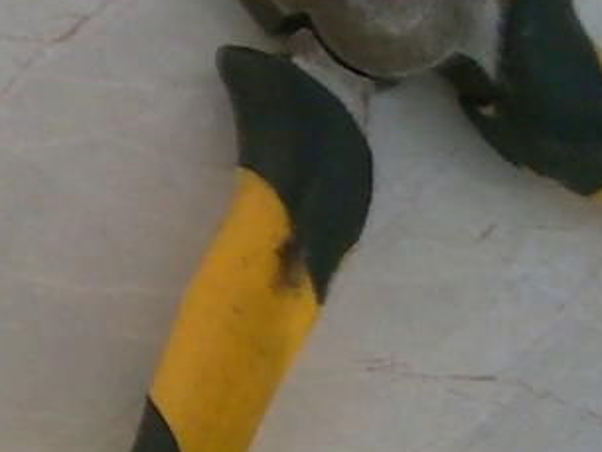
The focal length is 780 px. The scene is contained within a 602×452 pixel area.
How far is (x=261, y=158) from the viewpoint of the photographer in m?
0.08

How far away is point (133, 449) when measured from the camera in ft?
0.27

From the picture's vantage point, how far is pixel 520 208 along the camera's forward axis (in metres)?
0.10

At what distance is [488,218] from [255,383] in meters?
0.04

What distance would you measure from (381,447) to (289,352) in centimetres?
2.3

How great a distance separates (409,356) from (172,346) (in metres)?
0.03

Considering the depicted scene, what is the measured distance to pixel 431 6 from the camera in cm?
8.7

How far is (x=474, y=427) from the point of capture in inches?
3.95

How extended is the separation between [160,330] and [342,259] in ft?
0.08

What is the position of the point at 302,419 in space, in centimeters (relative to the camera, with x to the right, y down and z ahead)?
(0.0, 2.4, 9.5)

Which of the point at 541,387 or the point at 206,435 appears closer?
the point at 206,435

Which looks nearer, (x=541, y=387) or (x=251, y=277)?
(x=251, y=277)

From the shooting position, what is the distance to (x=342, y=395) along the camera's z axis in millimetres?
96

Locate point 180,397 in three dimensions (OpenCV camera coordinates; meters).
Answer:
(-0.013, 0.018, 0.081)

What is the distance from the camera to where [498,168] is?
0.329ft

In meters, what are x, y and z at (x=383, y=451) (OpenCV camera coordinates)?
(0.010, 0.028, 0.098)

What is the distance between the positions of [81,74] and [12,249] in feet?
0.07

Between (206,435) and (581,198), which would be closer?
(206,435)

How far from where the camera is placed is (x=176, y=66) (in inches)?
3.57

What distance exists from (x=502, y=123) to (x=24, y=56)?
5.5 cm

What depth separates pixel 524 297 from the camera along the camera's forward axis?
0.333 ft
